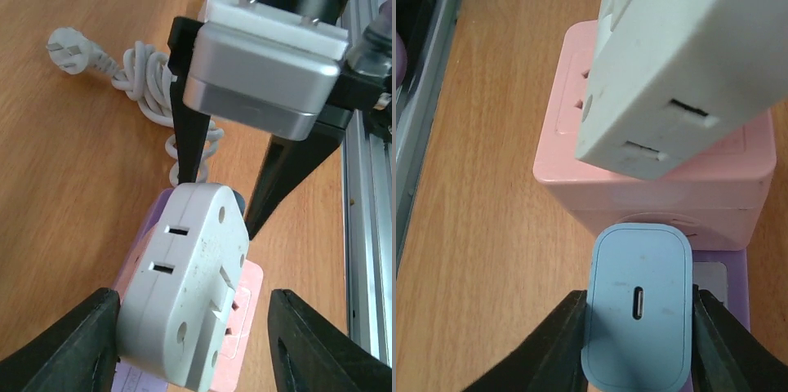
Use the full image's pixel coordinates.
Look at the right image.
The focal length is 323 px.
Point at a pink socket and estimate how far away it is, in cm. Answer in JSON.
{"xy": [664, 188], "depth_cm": 7.8}
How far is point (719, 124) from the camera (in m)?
0.053
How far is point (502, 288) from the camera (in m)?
0.171
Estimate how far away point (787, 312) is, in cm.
13.9
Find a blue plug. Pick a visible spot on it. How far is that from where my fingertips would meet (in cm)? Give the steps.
Where the fingertips would meet: pixel (639, 307), depth: about 9.5 cm
Blue plug: pixel (639, 315), depth: about 8.3 cm
Ahead = object depth - fingertip depth = 8.3 - 9.5 = -1.2 cm
Right of the fingertips: about 0.0 cm
Down from the fingertips: about -0.2 cm
Distance = sqrt(ahead^2 + right^2 + down^2) = sqrt((-1.2)^2 + 0.0^2 + (-0.2)^2) = 1.2 cm
